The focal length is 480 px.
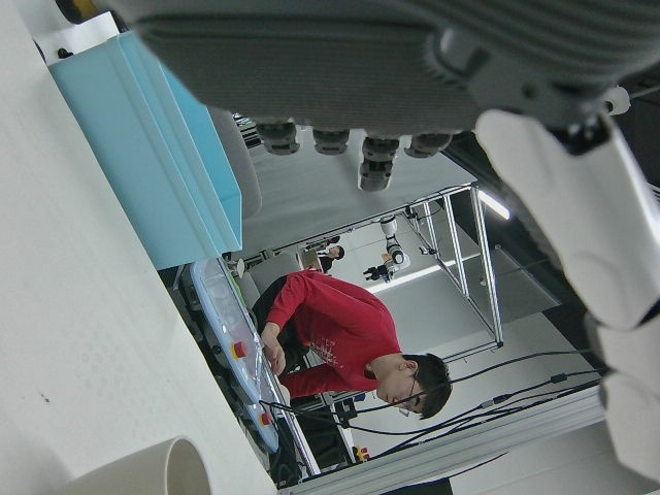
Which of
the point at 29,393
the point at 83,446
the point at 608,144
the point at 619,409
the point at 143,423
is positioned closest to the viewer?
the point at 608,144

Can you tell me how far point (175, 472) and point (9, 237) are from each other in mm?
233

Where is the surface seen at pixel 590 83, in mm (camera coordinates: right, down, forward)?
(37, -23, 68)

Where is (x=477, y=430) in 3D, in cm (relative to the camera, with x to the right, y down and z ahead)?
(26.7, 33.8, 87.1)

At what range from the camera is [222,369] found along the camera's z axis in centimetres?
86.9

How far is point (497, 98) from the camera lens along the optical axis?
0.256ft

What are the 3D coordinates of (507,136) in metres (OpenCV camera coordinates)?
(0.030, -0.019, 0.082)

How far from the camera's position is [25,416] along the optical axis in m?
0.34

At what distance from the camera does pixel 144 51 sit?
1.804 ft

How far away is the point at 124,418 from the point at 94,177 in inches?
11.21

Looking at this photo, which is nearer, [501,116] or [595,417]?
[501,116]

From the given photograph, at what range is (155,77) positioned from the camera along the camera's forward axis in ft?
1.86

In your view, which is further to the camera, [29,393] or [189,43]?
[29,393]

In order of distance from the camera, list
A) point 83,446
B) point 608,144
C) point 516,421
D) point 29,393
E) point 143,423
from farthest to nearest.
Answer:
point 516,421, point 143,423, point 83,446, point 29,393, point 608,144

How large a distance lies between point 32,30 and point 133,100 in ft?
0.48

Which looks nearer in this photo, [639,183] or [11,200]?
[639,183]

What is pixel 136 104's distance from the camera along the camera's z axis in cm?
57.5

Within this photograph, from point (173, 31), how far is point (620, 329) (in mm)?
96

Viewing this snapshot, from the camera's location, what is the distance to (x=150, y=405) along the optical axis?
53.1cm

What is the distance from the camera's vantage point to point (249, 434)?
1.10 metres

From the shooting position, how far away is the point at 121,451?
17.70 inches

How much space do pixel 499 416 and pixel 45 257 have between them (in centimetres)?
79.1

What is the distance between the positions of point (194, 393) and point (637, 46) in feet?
2.26
